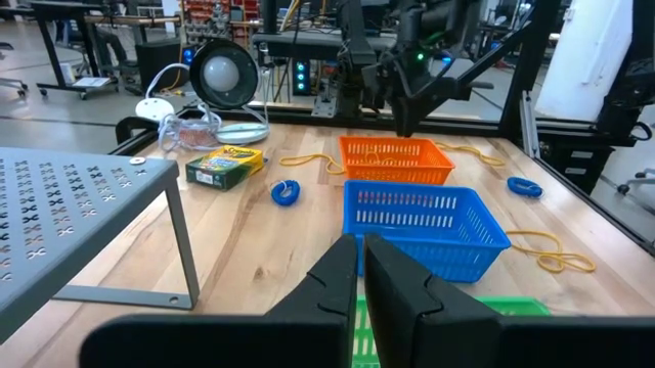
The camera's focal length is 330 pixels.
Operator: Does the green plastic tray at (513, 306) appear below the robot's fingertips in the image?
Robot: yes
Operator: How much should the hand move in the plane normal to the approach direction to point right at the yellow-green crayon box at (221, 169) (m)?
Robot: left by 0.166m and down by 0.080m
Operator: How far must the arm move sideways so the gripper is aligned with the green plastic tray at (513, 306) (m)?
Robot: right by 0.121m
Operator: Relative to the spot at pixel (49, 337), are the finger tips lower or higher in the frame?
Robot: higher
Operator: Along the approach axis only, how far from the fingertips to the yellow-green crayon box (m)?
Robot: about 0.353m
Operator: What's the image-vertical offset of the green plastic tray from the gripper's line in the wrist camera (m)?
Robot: down by 0.106m
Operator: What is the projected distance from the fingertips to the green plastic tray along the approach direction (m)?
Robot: about 0.097m
